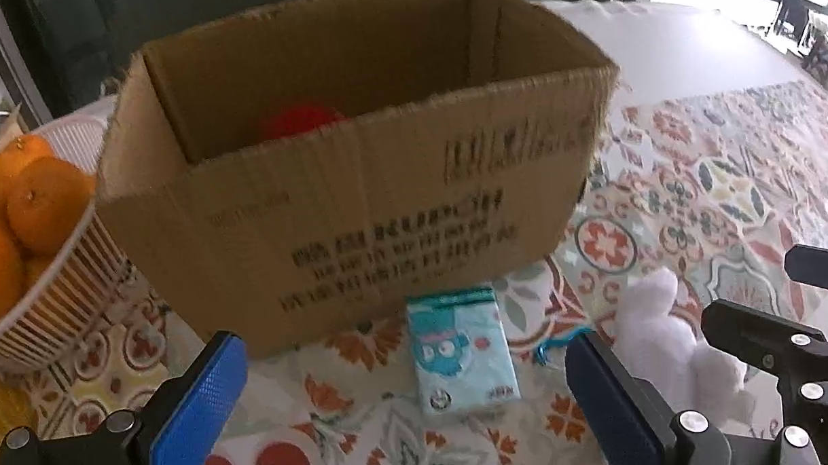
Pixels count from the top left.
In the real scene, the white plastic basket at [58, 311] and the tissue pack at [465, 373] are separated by 10.5 inches, point to point.
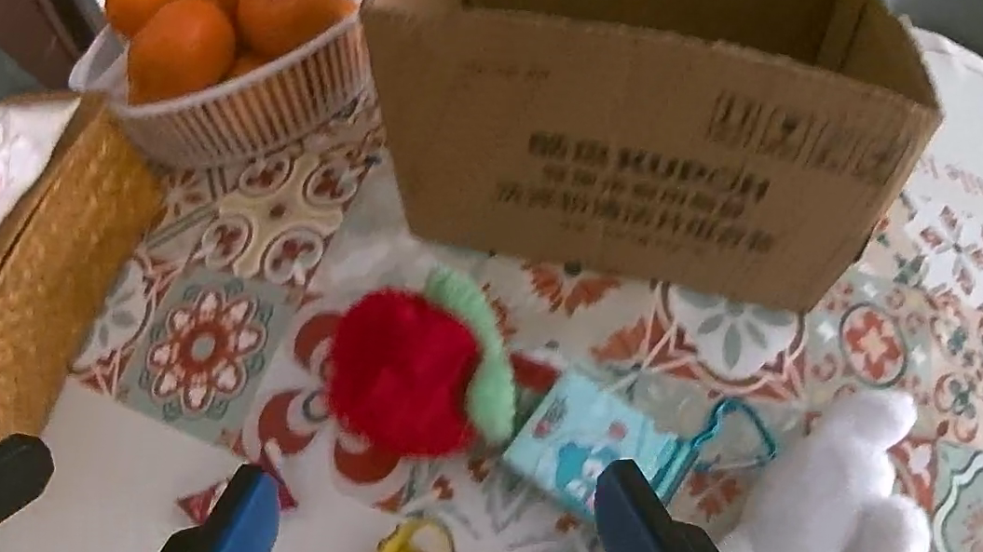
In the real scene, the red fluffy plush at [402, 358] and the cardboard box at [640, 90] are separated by 5.1 inches, point to point.
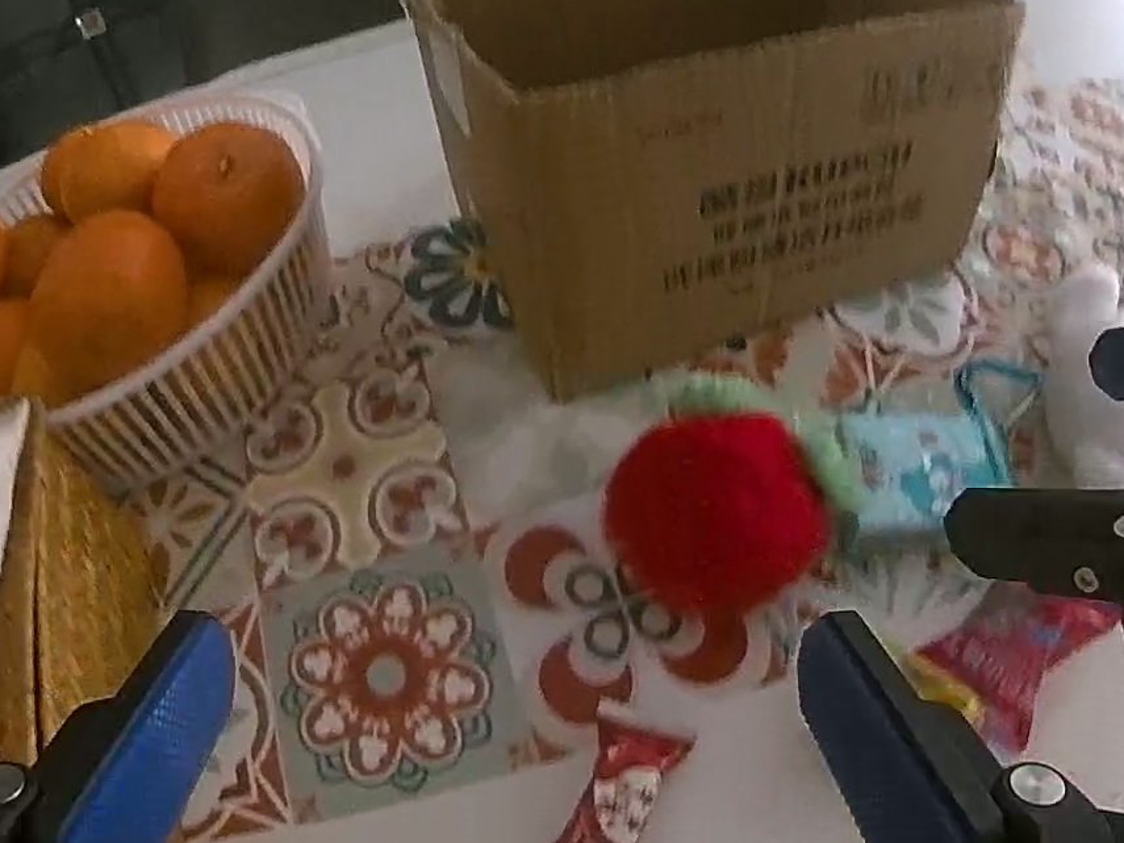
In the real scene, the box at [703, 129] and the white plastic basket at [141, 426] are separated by 9.7 inches, point to point.
